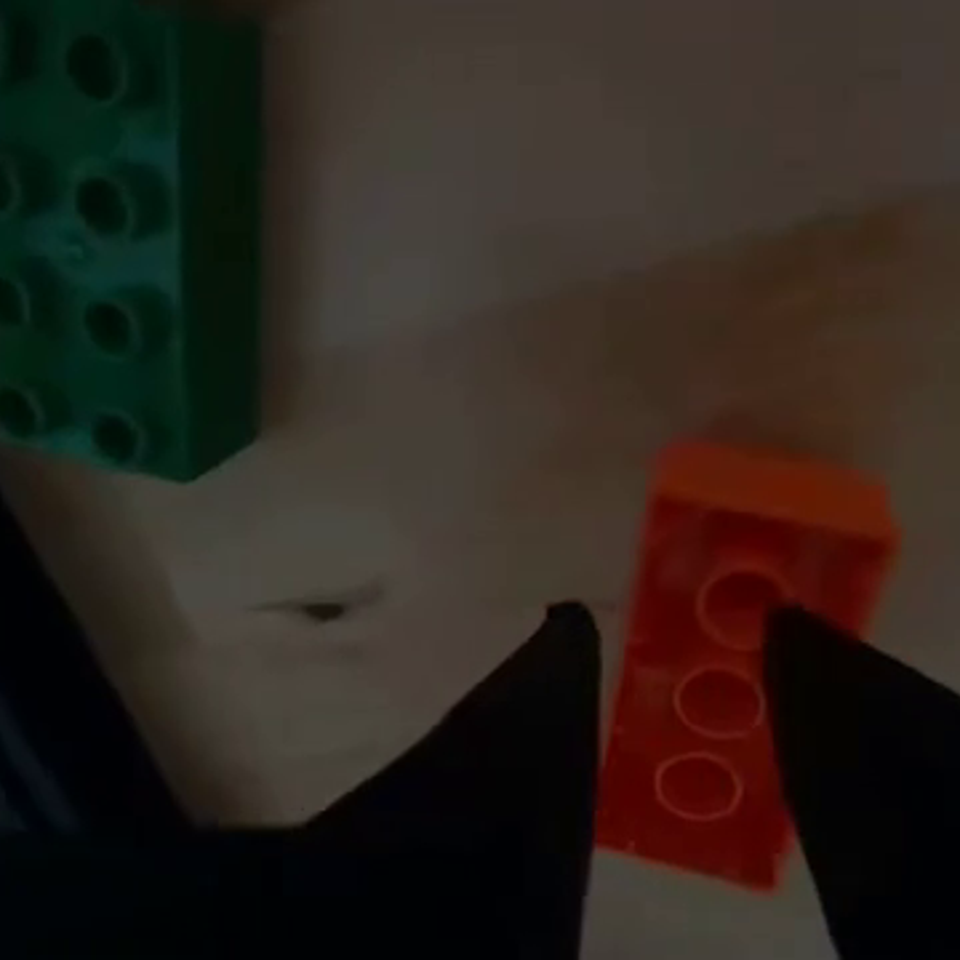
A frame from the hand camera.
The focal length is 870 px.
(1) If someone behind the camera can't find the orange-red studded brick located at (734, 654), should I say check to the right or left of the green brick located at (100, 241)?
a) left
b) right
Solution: b
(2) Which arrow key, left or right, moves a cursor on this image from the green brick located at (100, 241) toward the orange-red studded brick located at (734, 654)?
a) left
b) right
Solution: b
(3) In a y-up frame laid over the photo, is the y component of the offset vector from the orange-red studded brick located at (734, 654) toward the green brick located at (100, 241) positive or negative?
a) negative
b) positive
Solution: b
